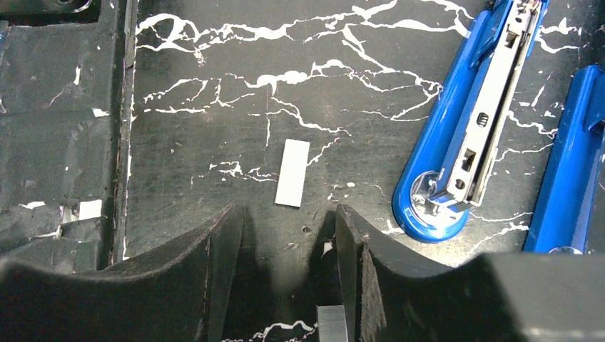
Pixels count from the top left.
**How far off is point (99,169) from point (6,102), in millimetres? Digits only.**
66

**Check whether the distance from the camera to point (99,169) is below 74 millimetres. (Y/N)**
N

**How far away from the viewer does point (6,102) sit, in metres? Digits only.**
0.166

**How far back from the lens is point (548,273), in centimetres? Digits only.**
3.3

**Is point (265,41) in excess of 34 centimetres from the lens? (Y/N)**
N

